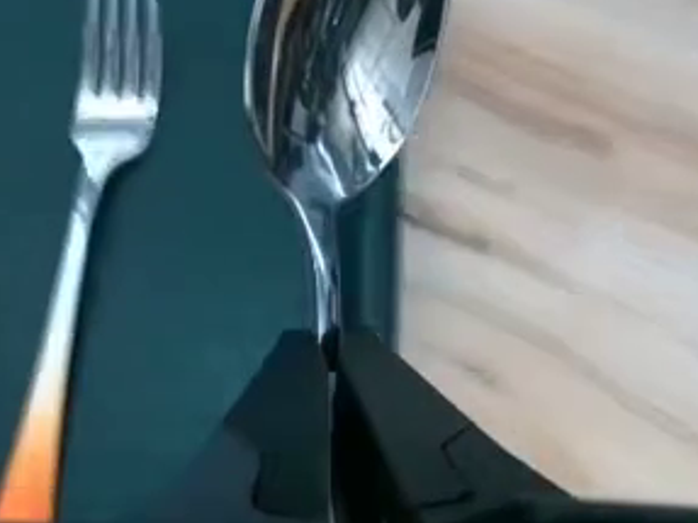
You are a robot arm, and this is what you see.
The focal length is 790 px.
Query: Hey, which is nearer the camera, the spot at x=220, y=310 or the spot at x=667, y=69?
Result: The spot at x=220, y=310.
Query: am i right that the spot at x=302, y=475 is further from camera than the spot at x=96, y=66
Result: No.
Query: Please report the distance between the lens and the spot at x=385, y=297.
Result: 0.222 m.
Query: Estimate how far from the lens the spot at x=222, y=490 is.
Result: 0.063 m.
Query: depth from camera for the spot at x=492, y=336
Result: 0.236 m.
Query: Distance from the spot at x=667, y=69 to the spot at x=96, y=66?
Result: 0.196 m.
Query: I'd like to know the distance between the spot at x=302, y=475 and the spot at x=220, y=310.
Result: 0.168 m.
